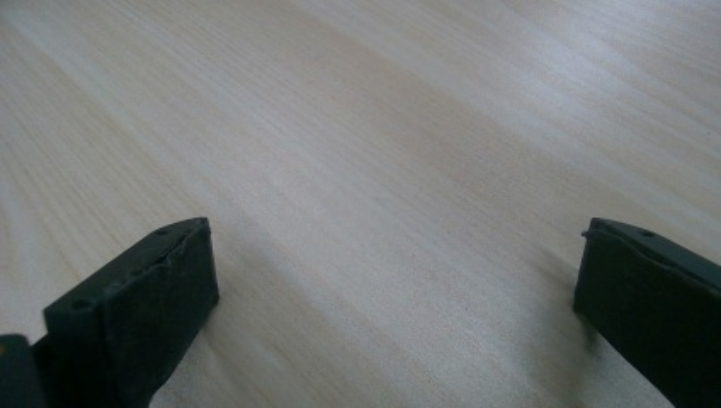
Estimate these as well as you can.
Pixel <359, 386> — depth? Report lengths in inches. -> Approx. 3.5 in
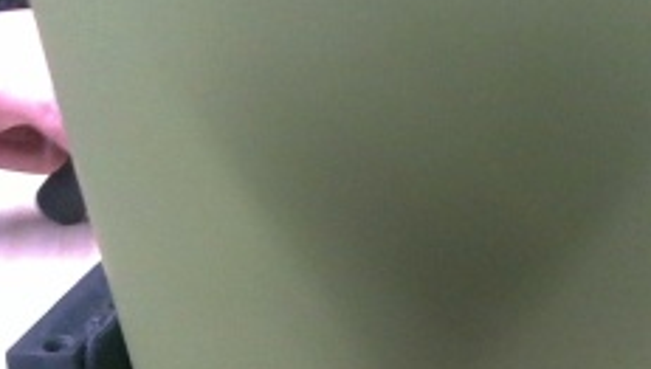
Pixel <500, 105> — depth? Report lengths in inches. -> Approx. 1.5 in
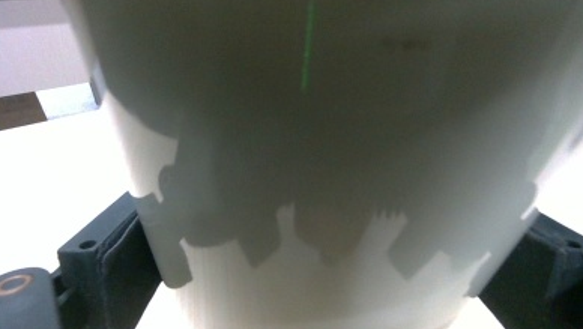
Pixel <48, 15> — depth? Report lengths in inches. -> Approx. 46.5 in
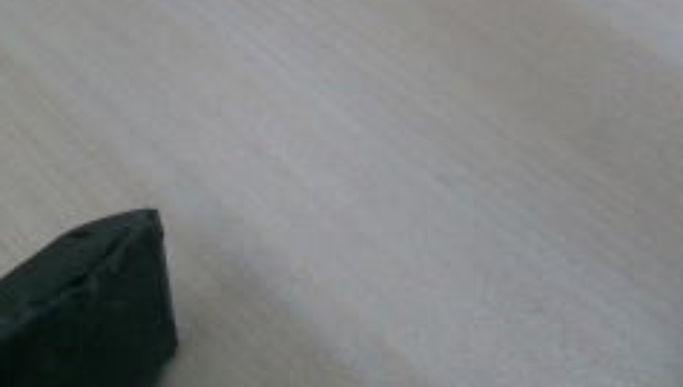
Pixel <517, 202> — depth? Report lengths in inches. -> Approx. 4.2 in
